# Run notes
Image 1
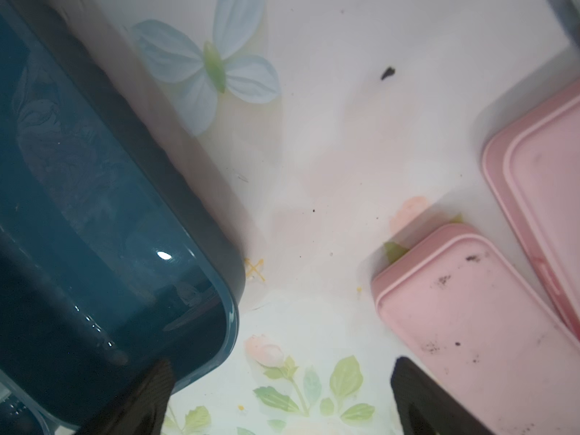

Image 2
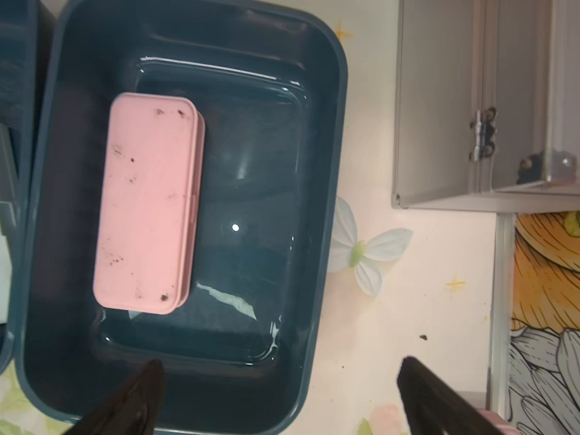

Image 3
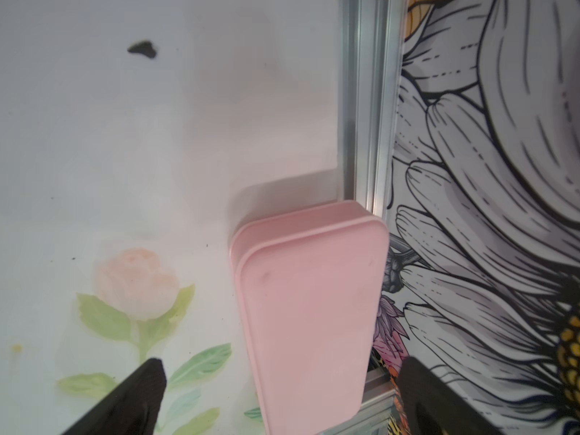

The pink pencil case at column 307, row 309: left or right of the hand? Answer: Right
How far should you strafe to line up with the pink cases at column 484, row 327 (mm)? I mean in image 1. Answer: 146 millimeters to the right
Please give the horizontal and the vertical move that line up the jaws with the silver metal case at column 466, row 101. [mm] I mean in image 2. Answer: 130 millimeters to the right, 84 millimeters up
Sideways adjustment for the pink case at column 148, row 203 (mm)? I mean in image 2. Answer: 133 millimeters to the left
